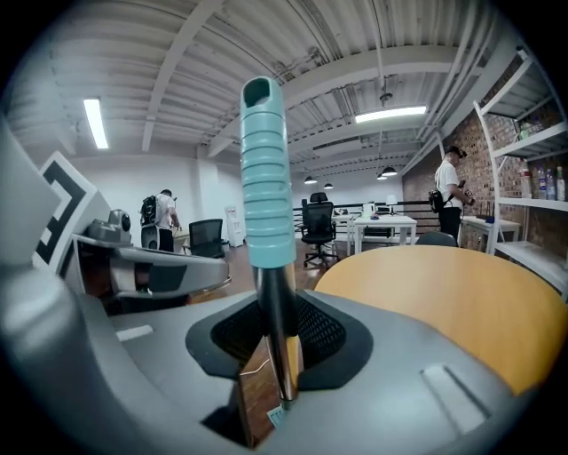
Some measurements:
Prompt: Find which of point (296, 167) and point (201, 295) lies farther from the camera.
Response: point (296, 167)

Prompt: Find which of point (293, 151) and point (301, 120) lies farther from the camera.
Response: point (293, 151)

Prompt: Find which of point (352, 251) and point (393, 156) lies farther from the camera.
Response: point (393, 156)

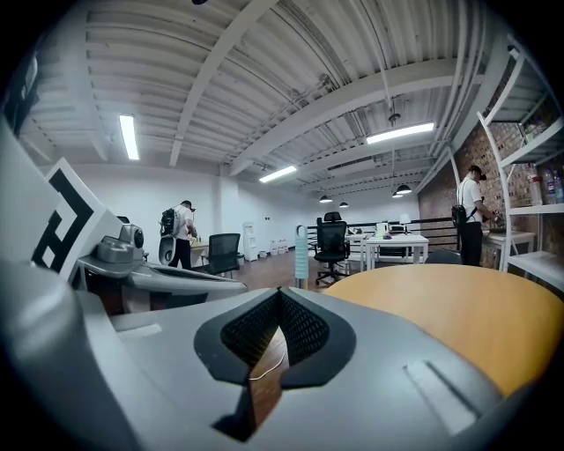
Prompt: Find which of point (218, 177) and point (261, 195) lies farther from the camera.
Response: point (261, 195)

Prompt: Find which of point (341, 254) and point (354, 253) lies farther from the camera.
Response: point (354, 253)

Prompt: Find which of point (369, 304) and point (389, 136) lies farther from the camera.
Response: point (389, 136)

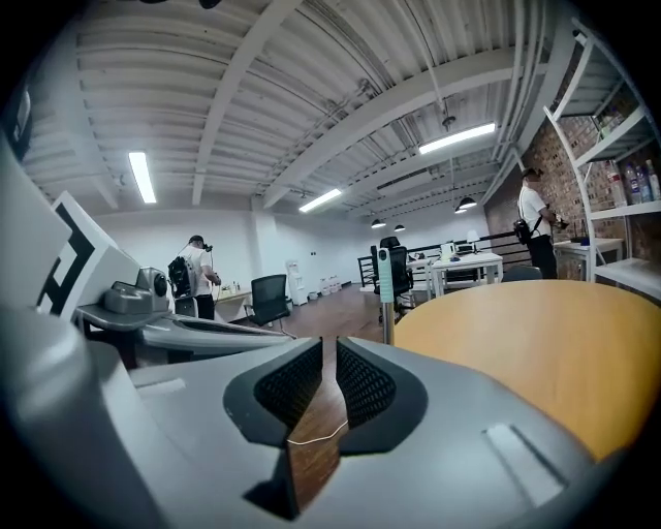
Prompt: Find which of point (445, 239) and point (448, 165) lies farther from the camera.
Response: point (445, 239)

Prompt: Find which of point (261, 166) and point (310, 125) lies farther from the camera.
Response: point (261, 166)

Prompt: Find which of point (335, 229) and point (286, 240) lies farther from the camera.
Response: point (335, 229)

